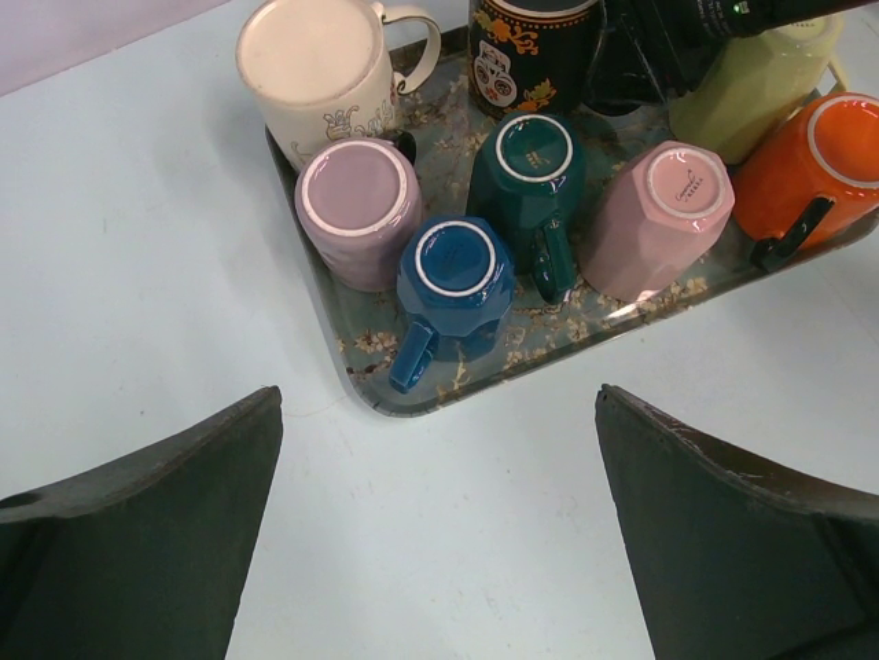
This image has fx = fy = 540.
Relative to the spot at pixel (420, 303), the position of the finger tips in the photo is lower.
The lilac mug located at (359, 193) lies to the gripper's left.
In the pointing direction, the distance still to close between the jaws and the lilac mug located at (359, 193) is 8.5 inches.
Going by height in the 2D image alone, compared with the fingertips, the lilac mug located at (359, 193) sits higher.
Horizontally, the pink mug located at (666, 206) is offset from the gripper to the right.
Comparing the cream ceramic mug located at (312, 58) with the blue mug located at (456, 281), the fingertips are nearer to the blue mug.
